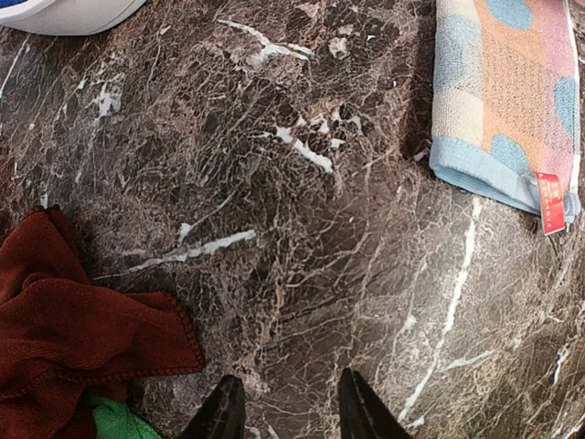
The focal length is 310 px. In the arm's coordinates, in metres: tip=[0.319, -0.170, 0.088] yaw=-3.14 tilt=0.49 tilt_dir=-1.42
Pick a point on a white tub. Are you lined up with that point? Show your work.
White tub: at (47, 17)
Spot straight below the gripper: (301, 326)
Error right in the picture ≈ -0.154 m
Error up in the picture ≈ 0.188 m
Picture right, in the arm's axes = (cos(yaw), sin(yaw)) = (cos(-3.14), sin(-3.14)) = (-1.000, -0.002)
Picture up, in the arm's axes = (-sin(yaw), cos(yaw)) = (0.002, -1.000)
Move = error right × picture right + error up × picture up = -0.154 × (-1.000, -0.002) + 0.188 × (0.002, -1.000) = (0.154, -0.188) m
Goal = tip + move = (0.319, -0.170) + (0.154, -0.188) = (0.473, -0.358) m
Length of the move = √(0.154² + (-0.188)²) = 0.243 m
Lined up (within 0.02 m)? 0.243 ≥ 0.02, so no
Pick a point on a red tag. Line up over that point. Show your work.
Red tag: at (551, 196)
Spot straight below the gripper: (301, 326)
Error right in the picture ≈ 0.149 m
Error up in the picture ≈ 0.069 m
Picture right, in the arm's axes = (cos(yaw), sin(yaw)) = (cos(-3.14), sin(-3.14)) = (-1.000, -0.002)
Picture up, in the arm's axes = (-sin(yaw), cos(yaw)) = (0.002, -1.000)
Move = error right × picture right + error up × picture up = 0.149 × (-1.000, -0.002) + 0.069 × (0.002, -1.000) = (-0.149, -0.069) m
Goal = tip + move = (0.319, -0.170) + (-0.149, -0.069) = (0.170, -0.239) m
Length of the move = √((-0.149)² + (-0.069)²) = 0.164 m
Already lined up (within 0.02 m)? 0.164 ≥ 0.02, so no
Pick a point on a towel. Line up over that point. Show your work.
Towel: at (506, 96)
Spot straight below the gripper: (301, 326)
Error right in the picture ≈ 0.129 m
Error up in the picture ≈ 0.130 m
Picture right, in the arm's axes = (cos(yaw), sin(yaw)) = (cos(-3.14), sin(-3.14)) = (-1.000, -0.002)
Picture up, in the arm's axes = (-sin(yaw), cos(yaw)) = (0.002, -1.000)
Move = error right × picture right + error up × picture up = 0.129 × (-1.000, -0.002) + 0.130 × (0.002, -1.000) = (-0.129, -0.130) m
Goal = tip + move = (0.319, -0.170) + (-0.129, -0.130) = (0.190, -0.300) m
Length of the move = √((-0.129)² + (-0.130)²) = 0.183 m
Already lined up (within 0.02 m)? 0.183 ≥ 0.02, so no
